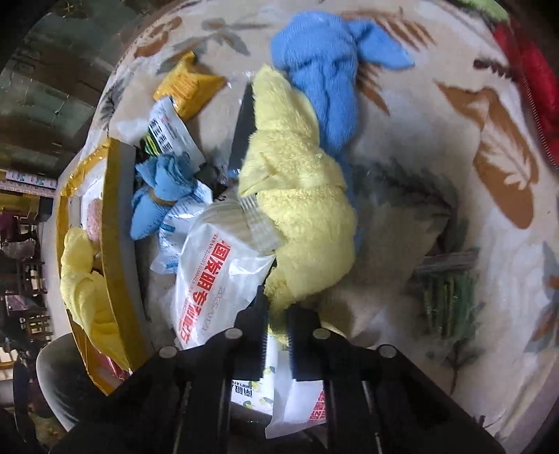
Q: Find a yellow sachet and give the pixel.
A: [188, 87]
Q: At what distance from the camera does the blue cloth located at [328, 70] appear, in mm? Tell me briefly.
A: Approximately 108 millimeters.
Q: Say whether the point at [450, 150] is located less than 60 millimeters from the camera that shot this. Answer yes or no.
A: No
Q: Not the pixel distance, the real one: how far is the yellow towel located at [300, 213] from the point at [336, 120], in mm? Tell me briefly.
A: Close to 66 millimeters.
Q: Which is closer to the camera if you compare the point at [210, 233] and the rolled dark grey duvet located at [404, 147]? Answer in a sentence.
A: I don't see any rolled dark grey duvet in this image.
